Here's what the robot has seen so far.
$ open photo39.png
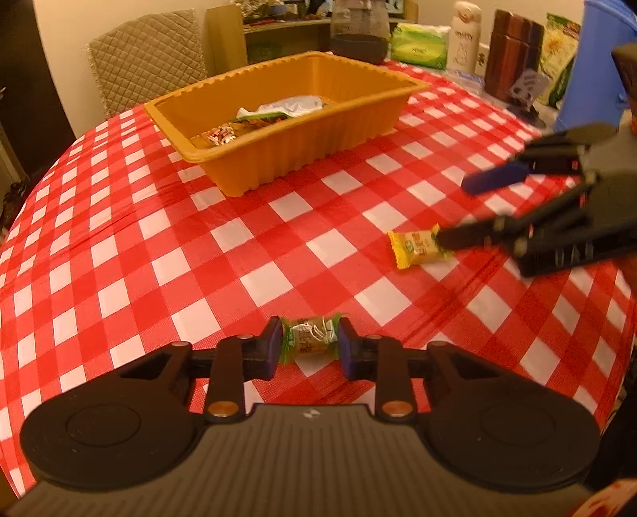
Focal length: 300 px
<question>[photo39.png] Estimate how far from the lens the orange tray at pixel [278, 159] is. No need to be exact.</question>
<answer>10 in</answer>
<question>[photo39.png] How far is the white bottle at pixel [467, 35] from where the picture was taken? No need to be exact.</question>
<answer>17 in</answer>
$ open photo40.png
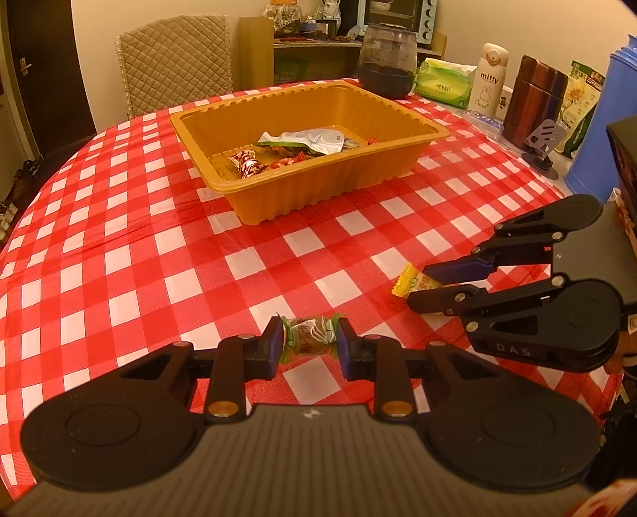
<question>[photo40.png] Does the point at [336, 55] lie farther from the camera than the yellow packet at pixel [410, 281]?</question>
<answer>Yes</answer>
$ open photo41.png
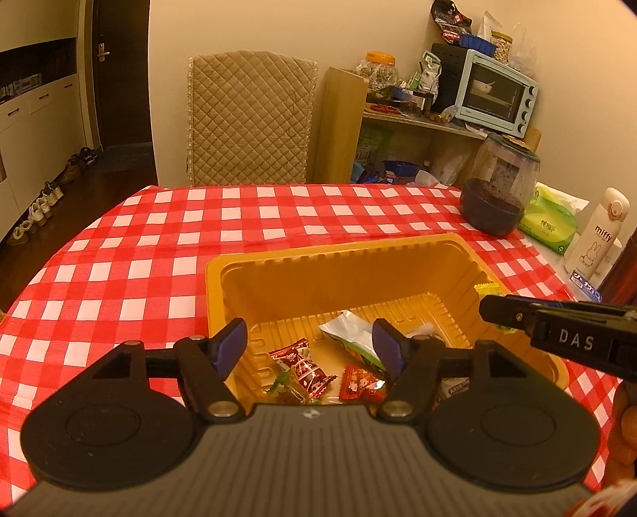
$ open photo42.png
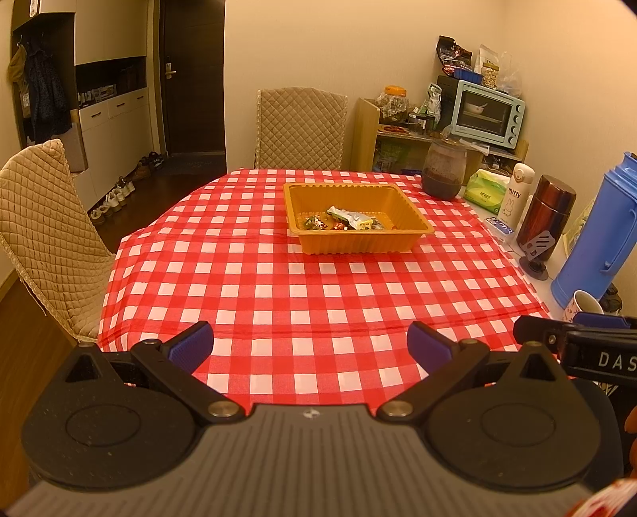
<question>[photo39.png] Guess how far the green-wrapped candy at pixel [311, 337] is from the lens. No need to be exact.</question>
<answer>6 in</answer>
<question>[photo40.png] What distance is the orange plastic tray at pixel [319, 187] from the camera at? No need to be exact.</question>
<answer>11 in</answer>
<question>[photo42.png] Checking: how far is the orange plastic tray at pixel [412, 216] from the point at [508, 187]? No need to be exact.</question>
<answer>14 in</answer>
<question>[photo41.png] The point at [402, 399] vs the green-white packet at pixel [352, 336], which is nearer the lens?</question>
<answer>The point at [402, 399]</answer>
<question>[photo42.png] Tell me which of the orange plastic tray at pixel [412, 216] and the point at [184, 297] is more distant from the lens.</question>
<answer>The orange plastic tray at pixel [412, 216]</answer>
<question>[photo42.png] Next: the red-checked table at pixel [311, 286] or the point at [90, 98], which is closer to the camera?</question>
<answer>The red-checked table at pixel [311, 286]</answer>
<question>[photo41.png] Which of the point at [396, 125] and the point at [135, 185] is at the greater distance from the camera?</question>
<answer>The point at [135, 185]</answer>
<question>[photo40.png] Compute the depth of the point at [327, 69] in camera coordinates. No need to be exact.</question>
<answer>53 in</answer>
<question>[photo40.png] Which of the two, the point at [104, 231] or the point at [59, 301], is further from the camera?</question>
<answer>The point at [104, 231]</answer>
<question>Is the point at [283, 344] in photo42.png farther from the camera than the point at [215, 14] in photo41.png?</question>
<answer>No</answer>
